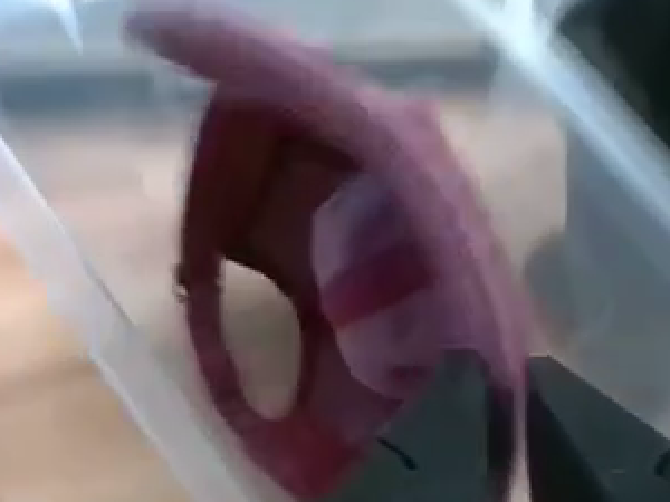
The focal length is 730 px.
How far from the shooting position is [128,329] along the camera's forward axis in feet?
0.746

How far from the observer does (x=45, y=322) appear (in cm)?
37.1

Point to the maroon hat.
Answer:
[445, 226]

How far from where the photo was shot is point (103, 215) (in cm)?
40.5

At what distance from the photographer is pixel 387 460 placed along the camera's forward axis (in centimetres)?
7.1

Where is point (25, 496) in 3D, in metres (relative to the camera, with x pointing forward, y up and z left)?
(0.331, -0.106, 0.131)

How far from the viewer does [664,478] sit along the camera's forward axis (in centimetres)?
6.4

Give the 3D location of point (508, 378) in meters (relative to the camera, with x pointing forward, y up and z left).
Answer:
(0.100, -0.018, -0.025)

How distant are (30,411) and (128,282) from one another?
77mm

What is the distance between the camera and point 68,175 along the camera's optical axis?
16.23 inches

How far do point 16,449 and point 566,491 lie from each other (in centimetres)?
31.5

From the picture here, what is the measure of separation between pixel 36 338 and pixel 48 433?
48 mm

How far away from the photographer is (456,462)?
0.070 meters

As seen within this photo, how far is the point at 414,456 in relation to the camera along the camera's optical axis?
71 millimetres
